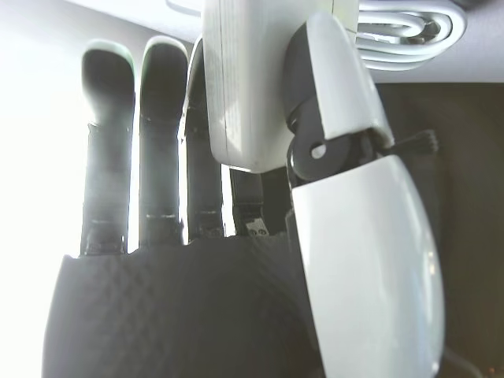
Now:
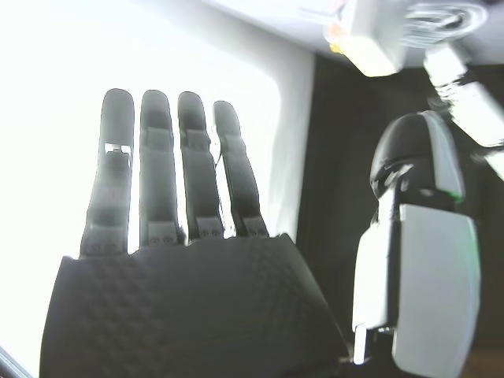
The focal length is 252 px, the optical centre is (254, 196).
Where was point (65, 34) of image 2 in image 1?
out of view
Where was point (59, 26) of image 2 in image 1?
out of view
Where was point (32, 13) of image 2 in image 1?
out of view
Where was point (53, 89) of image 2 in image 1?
out of view
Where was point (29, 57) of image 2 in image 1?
out of view
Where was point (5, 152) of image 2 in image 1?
out of view
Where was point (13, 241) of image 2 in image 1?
out of view
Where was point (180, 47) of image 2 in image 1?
[51, 69]
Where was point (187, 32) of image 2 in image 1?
[61, 47]
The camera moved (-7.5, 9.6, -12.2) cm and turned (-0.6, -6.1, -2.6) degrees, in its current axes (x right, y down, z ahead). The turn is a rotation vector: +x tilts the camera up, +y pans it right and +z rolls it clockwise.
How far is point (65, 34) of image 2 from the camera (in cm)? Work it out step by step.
Same point in image 1: out of view, so can't triangulate
Estimated depth ≈ 34.5 cm
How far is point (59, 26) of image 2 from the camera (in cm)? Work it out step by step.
Same point in image 1: out of view, so can't triangulate
Estimated depth ≈ 33.9 cm
